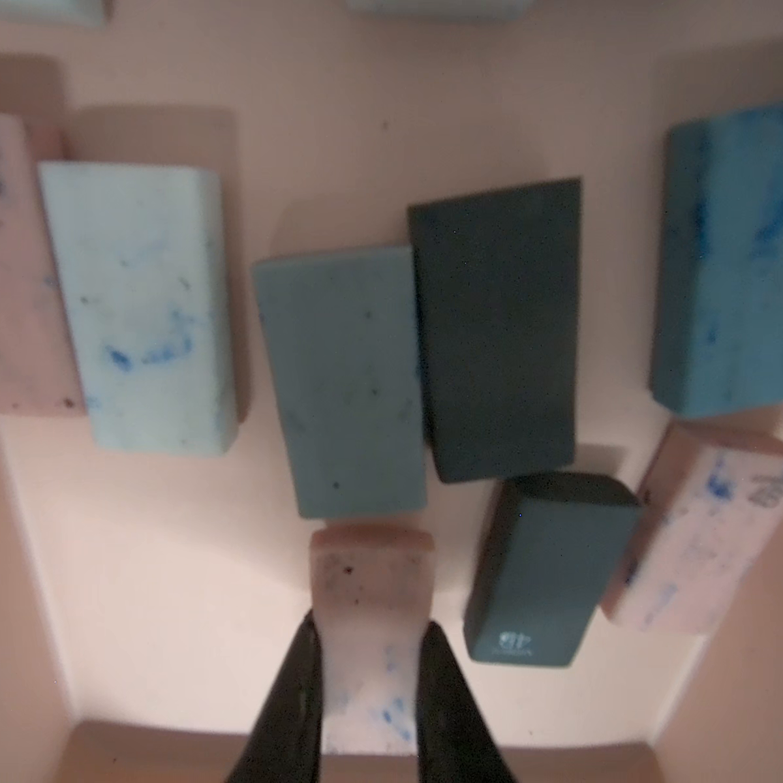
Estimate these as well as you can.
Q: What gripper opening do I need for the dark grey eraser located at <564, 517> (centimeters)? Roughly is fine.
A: 3
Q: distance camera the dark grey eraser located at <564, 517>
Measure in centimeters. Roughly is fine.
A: 9
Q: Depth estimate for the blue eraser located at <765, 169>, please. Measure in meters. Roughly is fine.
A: 0.06
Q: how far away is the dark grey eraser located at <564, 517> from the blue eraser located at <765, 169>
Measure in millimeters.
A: 62
